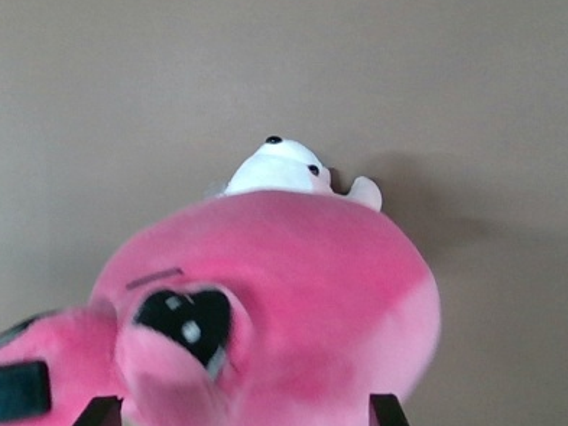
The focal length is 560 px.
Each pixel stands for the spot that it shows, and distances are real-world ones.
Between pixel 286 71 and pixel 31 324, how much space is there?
46.4 cm

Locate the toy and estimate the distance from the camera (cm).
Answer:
(292, 324), 19.2 cm

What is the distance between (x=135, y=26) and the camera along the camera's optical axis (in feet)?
2.376

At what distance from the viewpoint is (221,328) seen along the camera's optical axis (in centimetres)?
18.4

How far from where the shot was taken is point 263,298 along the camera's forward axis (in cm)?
19.1

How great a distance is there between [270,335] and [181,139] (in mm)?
551

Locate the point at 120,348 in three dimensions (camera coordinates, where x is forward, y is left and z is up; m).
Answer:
(0.180, 0.053, -0.044)

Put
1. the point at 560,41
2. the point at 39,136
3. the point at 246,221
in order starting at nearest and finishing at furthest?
the point at 246,221
the point at 560,41
the point at 39,136

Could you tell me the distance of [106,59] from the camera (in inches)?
29.83

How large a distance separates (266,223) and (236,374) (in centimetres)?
5.6

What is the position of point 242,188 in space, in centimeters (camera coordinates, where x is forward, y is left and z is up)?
(46.8, 3.5, 2.1)

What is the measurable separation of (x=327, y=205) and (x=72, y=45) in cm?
68.6

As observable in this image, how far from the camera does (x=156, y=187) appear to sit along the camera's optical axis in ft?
2.423

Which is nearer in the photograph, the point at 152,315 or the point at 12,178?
the point at 152,315

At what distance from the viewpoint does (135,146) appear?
750 mm

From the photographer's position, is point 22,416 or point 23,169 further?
point 23,169

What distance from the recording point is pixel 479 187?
53.1 centimetres

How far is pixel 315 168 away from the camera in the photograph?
19.09 inches
